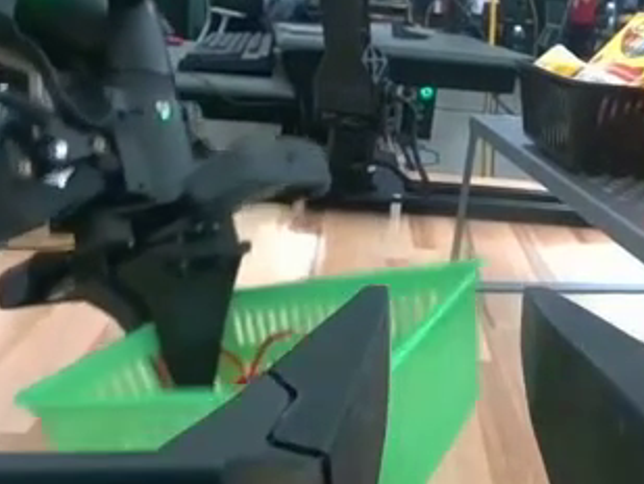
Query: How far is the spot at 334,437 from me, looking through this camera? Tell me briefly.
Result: Depth: 6.3 cm.
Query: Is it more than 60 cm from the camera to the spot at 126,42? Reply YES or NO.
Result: NO
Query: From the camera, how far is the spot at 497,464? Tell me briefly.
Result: About 37.9 cm from the camera.
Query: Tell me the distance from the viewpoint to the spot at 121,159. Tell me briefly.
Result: About 31.4 cm.
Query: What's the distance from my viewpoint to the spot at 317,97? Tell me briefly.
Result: Estimated at 72.3 cm.
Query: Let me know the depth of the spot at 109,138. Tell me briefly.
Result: Roughly 31.6 cm.
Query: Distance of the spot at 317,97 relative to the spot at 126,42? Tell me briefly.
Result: Somewhere around 40.5 cm.
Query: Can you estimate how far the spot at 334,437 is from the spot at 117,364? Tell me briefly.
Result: Around 25.7 cm, point to point.
